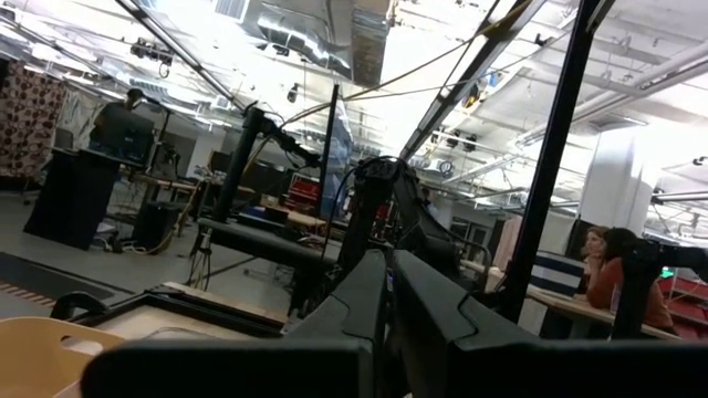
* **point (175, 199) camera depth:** 503.3 centimetres.
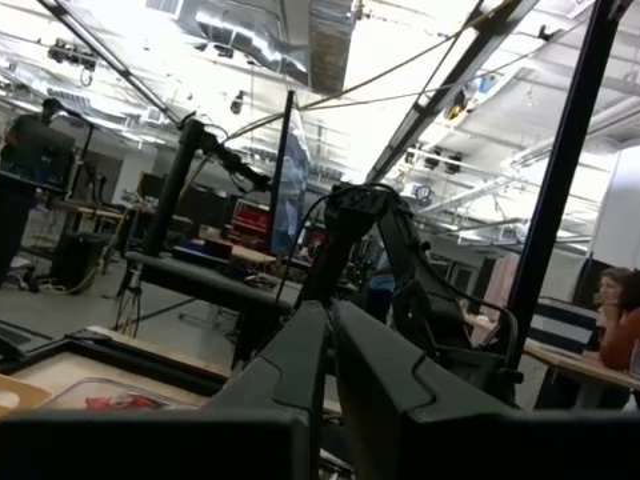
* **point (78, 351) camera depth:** 71.8 centimetres.
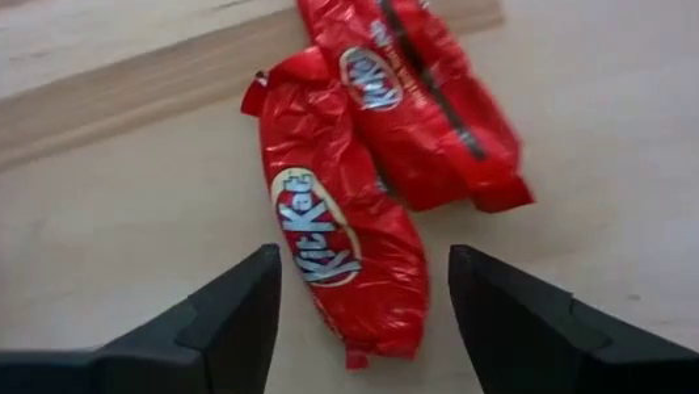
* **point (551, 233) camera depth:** 12.0 centimetres.
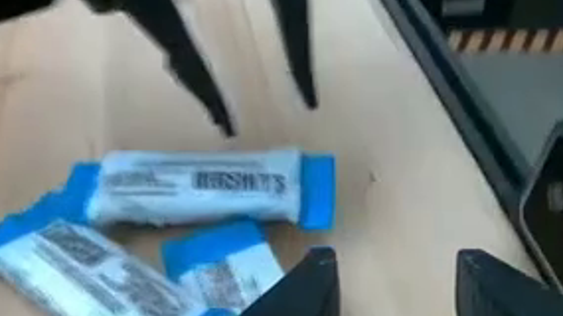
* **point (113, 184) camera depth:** 21.8 centimetres.
